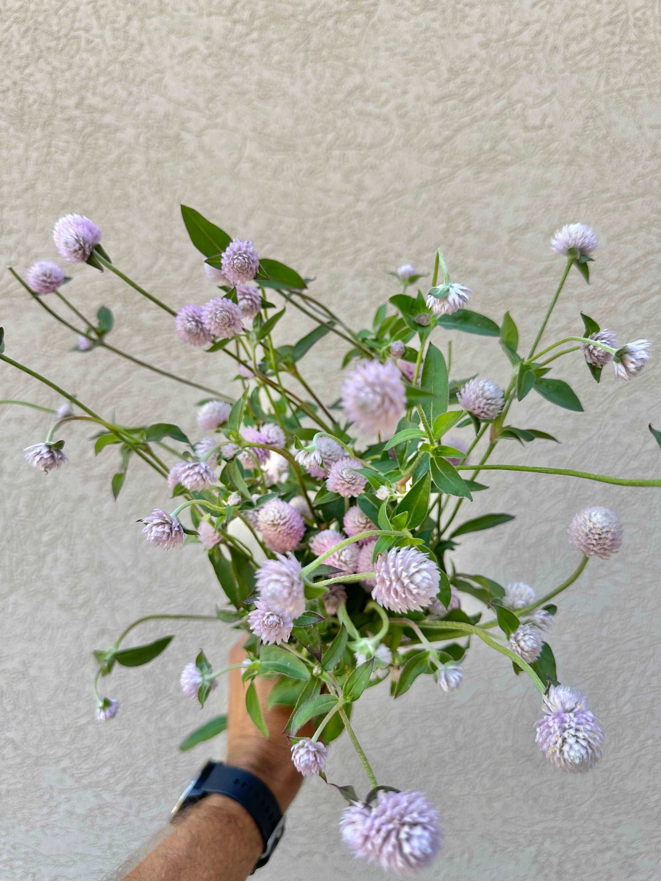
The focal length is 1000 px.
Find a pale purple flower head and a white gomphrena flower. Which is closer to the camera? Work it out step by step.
Pale purple flower head: pixel (393, 831), depth ≈ 34.8 cm
White gomphrena flower: pixel (569, 731), depth ≈ 38.5 cm
Compare the depths: 34.8 < 38.5
Closer: pale purple flower head
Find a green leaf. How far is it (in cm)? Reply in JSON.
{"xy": [482, 523], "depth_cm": 52.4}
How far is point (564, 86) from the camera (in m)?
0.675
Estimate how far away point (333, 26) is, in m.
0.675
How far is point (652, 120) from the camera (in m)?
0.675
